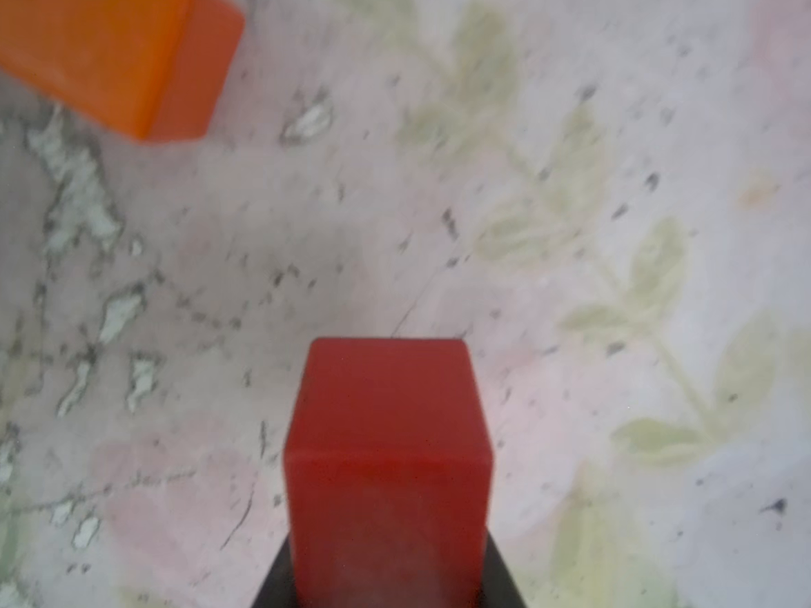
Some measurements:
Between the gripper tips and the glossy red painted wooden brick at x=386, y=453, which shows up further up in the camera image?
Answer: the glossy red painted wooden brick at x=386, y=453
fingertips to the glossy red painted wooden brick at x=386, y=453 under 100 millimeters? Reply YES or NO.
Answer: YES
